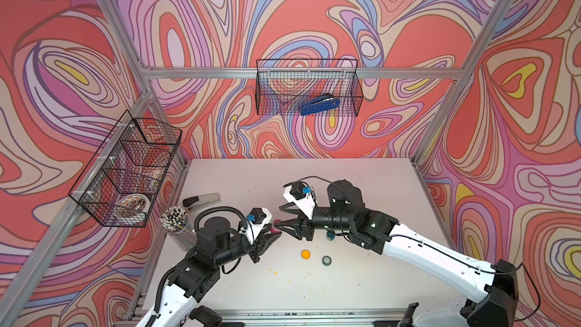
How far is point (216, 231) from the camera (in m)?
0.527
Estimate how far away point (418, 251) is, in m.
0.479
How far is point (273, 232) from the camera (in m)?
0.674
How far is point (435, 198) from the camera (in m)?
1.129
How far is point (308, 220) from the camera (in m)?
0.586
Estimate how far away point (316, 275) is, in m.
0.868
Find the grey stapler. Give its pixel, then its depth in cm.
(207, 198), 105.8 cm
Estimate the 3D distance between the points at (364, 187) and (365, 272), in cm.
39.3
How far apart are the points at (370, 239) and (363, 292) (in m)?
0.427
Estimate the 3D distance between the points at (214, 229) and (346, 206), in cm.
28.9
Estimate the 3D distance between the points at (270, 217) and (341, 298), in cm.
44.2
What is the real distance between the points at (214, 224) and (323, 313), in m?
0.521
